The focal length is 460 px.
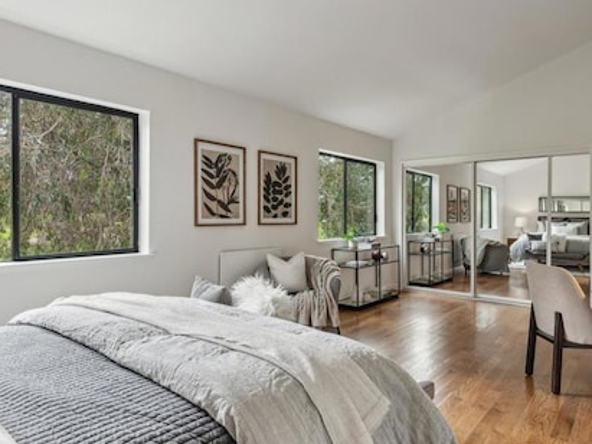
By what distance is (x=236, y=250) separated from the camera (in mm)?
4410

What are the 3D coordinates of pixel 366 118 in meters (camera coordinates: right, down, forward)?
(0.89, -1.32, 5.83)

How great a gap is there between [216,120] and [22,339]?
2878 mm

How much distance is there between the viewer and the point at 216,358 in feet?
4.47

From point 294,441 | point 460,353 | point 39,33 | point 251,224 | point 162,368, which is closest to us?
point 294,441

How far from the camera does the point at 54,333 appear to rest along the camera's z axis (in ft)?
6.08

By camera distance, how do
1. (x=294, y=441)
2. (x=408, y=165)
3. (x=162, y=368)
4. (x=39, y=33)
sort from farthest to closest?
(x=408, y=165)
(x=39, y=33)
(x=162, y=368)
(x=294, y=441)

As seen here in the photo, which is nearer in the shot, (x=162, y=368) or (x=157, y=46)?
(x=162, y=368)

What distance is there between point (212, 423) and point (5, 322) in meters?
2.39

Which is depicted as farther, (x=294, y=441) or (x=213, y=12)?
(x=213, y=12)

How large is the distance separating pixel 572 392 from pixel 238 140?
11.0 ft

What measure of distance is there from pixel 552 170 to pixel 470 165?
38.1 inches

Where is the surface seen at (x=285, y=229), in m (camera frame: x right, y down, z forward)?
(-0.12, 0.09, 5.06)

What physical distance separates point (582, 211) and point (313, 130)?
3.18m

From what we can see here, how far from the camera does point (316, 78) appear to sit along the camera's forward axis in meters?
4.53

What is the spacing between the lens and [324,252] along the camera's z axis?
18.5ft

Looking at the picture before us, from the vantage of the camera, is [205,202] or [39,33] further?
[205,202]

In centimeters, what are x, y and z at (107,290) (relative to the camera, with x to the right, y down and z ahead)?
(-142, 51, 340)

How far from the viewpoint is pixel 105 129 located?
3.53 meters

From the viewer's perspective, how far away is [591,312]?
9.41ft

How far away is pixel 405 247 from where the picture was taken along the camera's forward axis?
681cm

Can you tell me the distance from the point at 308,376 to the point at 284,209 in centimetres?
377

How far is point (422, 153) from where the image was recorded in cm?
653
